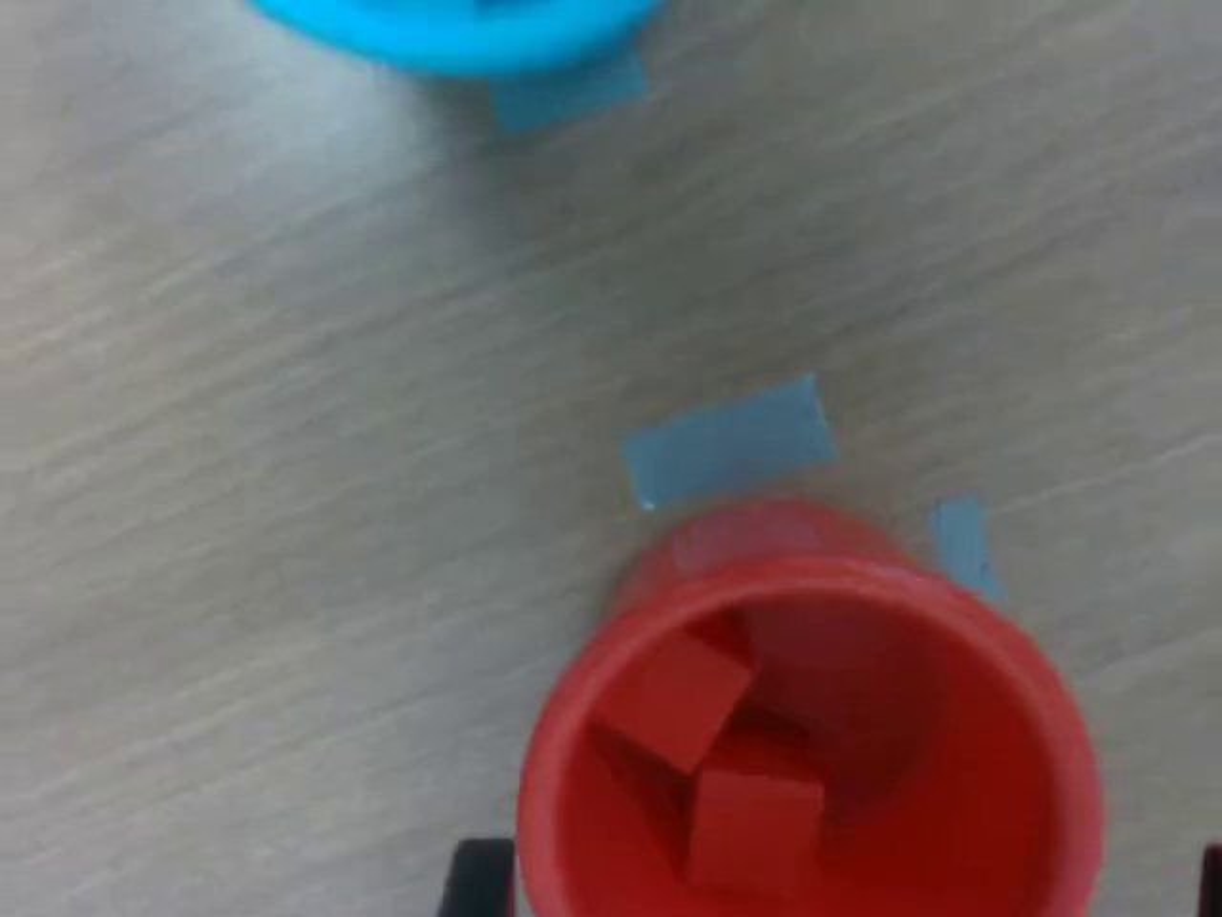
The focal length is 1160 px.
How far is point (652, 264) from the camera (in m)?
0.244
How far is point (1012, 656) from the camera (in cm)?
18.3
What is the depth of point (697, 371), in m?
0.249
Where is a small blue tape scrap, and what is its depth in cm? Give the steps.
Pixel: (732, 447)
Edges: (630, 478), (823, 418)
Span in the image = sqrt((823 - 630)^2 + (478 - 418)^2) = 202 px
Actual span: about 4.4 cm
Depth = focal length * actual span / span in the image = 1160 * 4.4 / 202 = 25.3 cm
